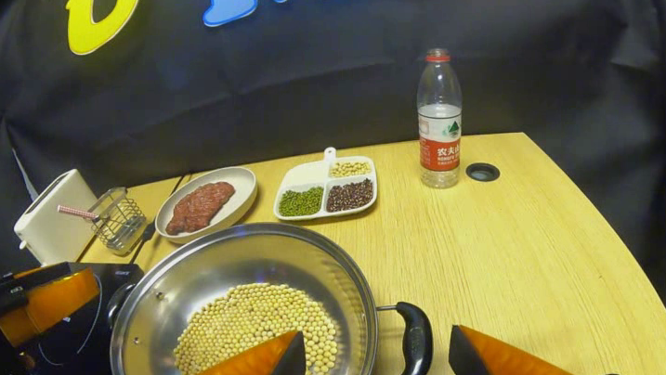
Question: Is the table at (535, 262) less than 0.59 m from the camera? Answer yes or no.
Answer: yes

Question: Tell me the distance between the table at (535, 262) and point (374, 268). In m, please.
Answer: around 0.186 m

Question: What's the depth to point (235, 294), in m?
Answer: around 0.330 m

Question: Work out how far point (179, 212) is from the camera's viewpoint. In m, please.
Answer: around 0.501 m

Question: What's the distance between point (373, 59) and point (579, 314), in m?
Answer: around 0.520 m

Question: Range to point (376, 322), in m?
Answer: around 0.190 m

